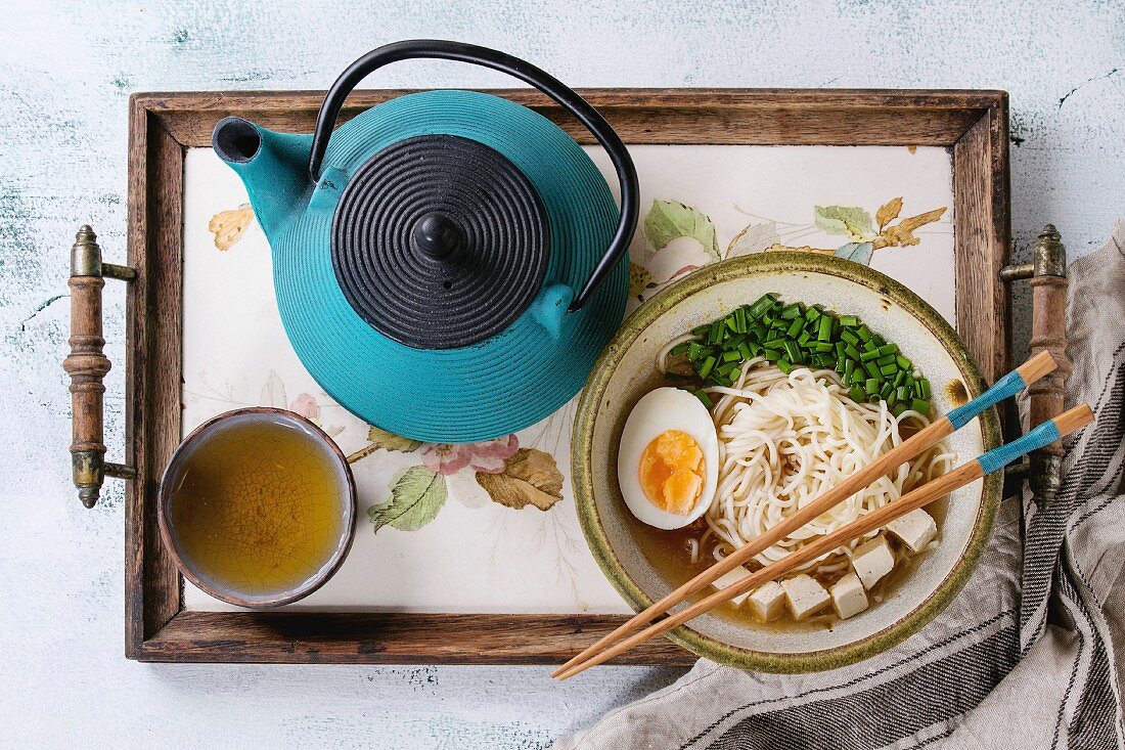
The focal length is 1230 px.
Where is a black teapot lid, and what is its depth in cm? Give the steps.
Position in the image: (440, 243)
Endpoints: (332, 239), (548, 245)
Size in the image = √((548 − 332)² + (245 − 239)²) = 216 px
Physical size ≈ 7.9 cm
Depth = focal length × physical size / size in the image = 1230 × 7.9 / 216 = 45.0 cm
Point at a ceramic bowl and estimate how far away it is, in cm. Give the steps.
Position in the image: (639, 378)
Endpoints: (645, 303), (933, 614)
Size in the image = √((933 − 645)² + (614 − 303)²) = 424 px
Physical size ≈ 16.4 cm
Depth = focal length × physical size / size in the image = 1230 × 16.4 / 424 = 47.6 cm
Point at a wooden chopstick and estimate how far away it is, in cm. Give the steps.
Position in the image: (857, 530)
Endpoints: (560, 679), (1091, 413)
Size in the image = √((1091 − 560)² + (679 − 413)²) = 594 px
Physical size ≈ 21.9 cm
Depth = focal length × physical size / size in the image = 1230 × 21.9 / 594 = 45.3 cm
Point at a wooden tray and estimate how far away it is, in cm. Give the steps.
Position in the image: (638, 123)
Endpoints: (132, 488), (1002, 123)
Size in the image = √((1002 − 132)² + (488 − 123)²) = 943 px
Physical size ≈ 40.8 cm
Depth = focal length × physical size / size in the image = 1230 × 40.8 / 943 = 53.2 cm
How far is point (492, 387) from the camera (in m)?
0.476
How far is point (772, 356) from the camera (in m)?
0.511
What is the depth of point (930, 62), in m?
0.570
